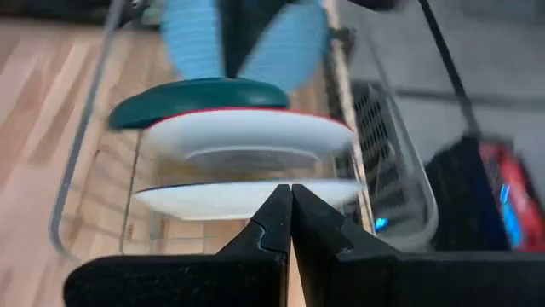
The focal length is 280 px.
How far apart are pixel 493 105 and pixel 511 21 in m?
0.973

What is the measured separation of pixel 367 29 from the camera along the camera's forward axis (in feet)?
6.204

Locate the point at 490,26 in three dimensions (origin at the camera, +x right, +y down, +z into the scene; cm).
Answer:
(161.9, -92.2, 202.4)

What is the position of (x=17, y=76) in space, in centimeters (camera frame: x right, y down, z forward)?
(-41.3, -12.2, 44.9)

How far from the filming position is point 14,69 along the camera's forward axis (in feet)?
1.494

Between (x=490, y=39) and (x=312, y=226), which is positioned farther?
(x=490, y=39)

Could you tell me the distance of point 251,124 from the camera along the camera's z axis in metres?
0.211

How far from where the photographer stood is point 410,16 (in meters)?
2.005

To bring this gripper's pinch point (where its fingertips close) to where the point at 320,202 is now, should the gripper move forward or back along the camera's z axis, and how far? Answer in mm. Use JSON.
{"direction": "back", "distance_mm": 21}

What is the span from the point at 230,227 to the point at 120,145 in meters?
0.203

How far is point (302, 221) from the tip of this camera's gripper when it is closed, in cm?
2.9

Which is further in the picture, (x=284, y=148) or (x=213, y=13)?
(x=213, y=13)

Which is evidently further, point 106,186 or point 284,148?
point 106,186

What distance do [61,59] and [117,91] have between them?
12.9 centimetres

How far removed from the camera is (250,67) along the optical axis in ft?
1.357

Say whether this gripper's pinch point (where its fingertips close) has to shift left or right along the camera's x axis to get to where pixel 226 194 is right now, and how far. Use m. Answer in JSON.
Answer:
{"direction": "left", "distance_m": 0.039}

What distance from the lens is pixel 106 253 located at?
1.084 feet

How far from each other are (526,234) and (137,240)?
42.60 inches

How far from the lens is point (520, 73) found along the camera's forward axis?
1.786m

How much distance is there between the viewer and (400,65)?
173.2 centimetres

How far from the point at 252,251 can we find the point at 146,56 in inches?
20.51

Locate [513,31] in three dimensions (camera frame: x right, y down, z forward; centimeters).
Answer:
(176.7, -87.0, 201.0)

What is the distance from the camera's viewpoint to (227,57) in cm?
20.6

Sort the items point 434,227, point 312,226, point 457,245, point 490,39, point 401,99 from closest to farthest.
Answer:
point 312,226, point 434,227, point 457,245, point 401,99, point 490,39

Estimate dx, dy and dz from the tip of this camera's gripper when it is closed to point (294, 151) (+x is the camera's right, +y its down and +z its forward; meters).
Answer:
(0.010, -0.019, 0.134)

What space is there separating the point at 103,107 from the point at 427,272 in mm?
496

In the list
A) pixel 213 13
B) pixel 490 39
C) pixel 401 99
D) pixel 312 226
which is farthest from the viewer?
pixel 490 39
